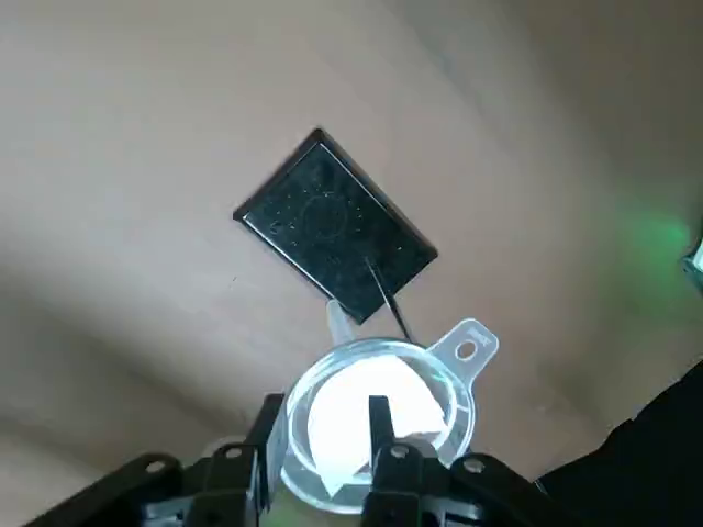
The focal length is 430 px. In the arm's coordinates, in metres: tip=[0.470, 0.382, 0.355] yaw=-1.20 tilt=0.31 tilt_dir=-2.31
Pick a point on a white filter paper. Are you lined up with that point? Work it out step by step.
White filter paper: at (338, 434)
Spot straight below the gripper: (325, 380)
Gap right in the picture ≈ 0.004 m
Gap up in the picture ≈ -0.023 m
Picture right, in the arm's axes = (cos(yaw), sin(yaw)) = (cos(-1.20), sin(-1.20)) = (0.362, -0.932)
Picture up, in the arm's axes = (-sin(yaw), cos(yaw)) = (0.932, 0.362)
Move = gap right × picture right + gap up × picture up = 0.004 × (0.362, -0.932) + (-0.023) × (0.932, 0.362) = (-0.020, -0.012) m
Goal = tip + move = (0.470, 0.382) + (-0.020, -0.012) = (0.450, 0.370) m
Length of the move = √((-0.020)² + (-0.012)²) = 0.023 m
Lined up (within 0.02 m)? 0.023 ≥ 0.02, so no
